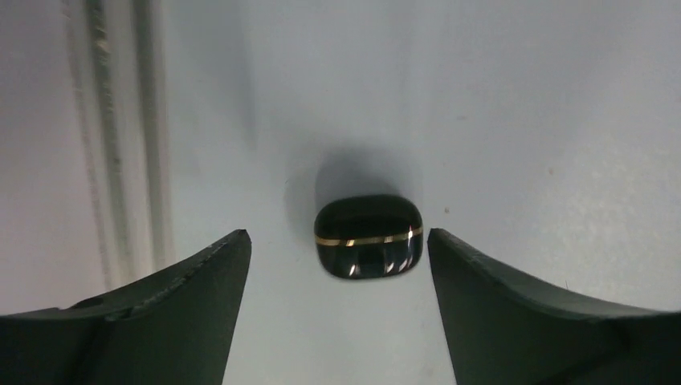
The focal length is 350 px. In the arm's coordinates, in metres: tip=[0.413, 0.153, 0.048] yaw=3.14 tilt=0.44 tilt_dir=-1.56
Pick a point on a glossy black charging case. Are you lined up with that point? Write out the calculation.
Glossy black charging case: at (368, 237)
Spot straight below the gripper: (339, 219)
Offset right in the image: about 0.013 m
Offset up in the image: about -0.007 m
Image right, in the arm's axes = (cos(yaw), sin(yaw)) = (cos(3.14), sin(3.14)) = (-1.000, 0.002)
Image up, in the arm's axes = (-sin(yaw), cos(yaw)) = (-0.002, -1.000)
Move = offset right * image right + offset up * image up = 0.013 * (-1.000, 0.002) + (-0.007) * (-0.002, -1.000) = (-0.013, 0.007) m
New position = tip + move = (0.413, 0.153) + (-0.013, 0.007) = (0.400, 0.160) m
Length of the move = sqrt((-0.013)^2 + 0.007^2) = 0.015 m
Lined up (within 0.02 m)? 0.015 < 0.02, so yes
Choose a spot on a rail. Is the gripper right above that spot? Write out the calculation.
Rail: at (120, 144)
Spot straight below the gripper: (339, 219)
Offset right in the image: about -0.108 m
Offset up in the image: about 0.032 m
Image right, in the arm's axes = (cos(yaw), sin(yaw)) = (cos(3.14), sin(3.14)) = (-1.000, 0.002)
Image up, in the arm's axes = (-sin(yaw), cos(yaw)) = (-0.002, -1.000)
Move = offset right * image right + offset up * image up = -0.108 * (-1.000, 0.002) + 0.032 * (-0.002, -1.000) = (0.108, -0.032) m
New position = tip + move = (0.413, 0.153) + (0.108, -0.032) = (0.521, 0.121) m
Length of the move = sqrt(0.108^2 + (-0.032)^2) = 0.113 m
Lined up (within 0.02 m)? 0.113 >= 0.02, so no
